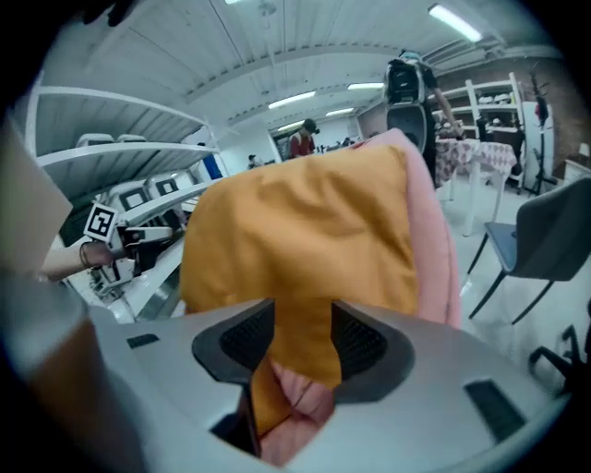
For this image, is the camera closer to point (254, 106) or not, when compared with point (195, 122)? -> no
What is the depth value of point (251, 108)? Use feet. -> 10.2
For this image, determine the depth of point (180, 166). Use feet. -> 4.5
